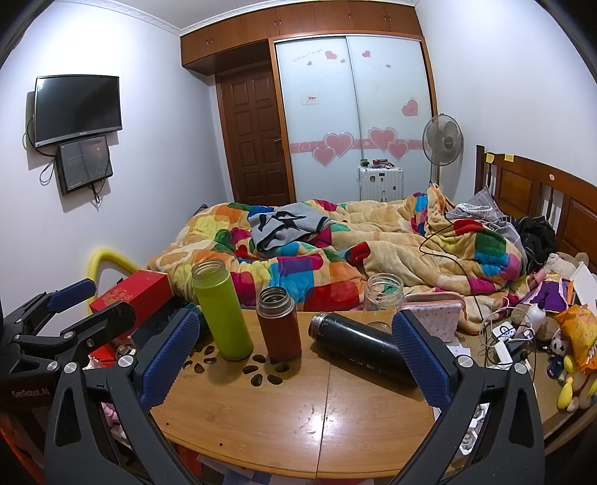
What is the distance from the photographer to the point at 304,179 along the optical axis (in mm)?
2233

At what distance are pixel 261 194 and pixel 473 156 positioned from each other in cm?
248.6

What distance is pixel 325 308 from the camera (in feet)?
2.077

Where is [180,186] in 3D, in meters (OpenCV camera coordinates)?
(-1.086, -0.590, 1.976)

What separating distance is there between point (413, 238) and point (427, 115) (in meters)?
1.735

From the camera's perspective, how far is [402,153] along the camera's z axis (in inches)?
75.75

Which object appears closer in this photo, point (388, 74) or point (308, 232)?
point (308, 232)

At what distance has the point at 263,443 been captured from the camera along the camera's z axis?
22.3 centimetres

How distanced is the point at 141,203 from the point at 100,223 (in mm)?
434

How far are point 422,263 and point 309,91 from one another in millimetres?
1937

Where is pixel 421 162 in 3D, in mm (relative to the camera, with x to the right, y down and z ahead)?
(1265, -846, 1915)

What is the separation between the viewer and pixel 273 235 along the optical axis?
913mm

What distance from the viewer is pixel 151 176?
1573mm

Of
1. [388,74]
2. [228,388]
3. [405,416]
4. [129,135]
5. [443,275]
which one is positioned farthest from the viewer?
[388,74]

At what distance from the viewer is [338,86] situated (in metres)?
1.749

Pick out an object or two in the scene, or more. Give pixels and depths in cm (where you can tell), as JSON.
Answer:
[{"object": "red-brown cup", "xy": [279, 322], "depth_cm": 32.0}, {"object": "black bottle", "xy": [358, 344], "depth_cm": 31.3}, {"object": "bench", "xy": [261, 421], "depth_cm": 25.6}, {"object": "clear jar", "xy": [383, 296]}, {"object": "green cup", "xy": [220, 309], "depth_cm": 32.5}]

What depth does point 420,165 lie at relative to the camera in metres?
1.928

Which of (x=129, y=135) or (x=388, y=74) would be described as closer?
(x=129, y=135)
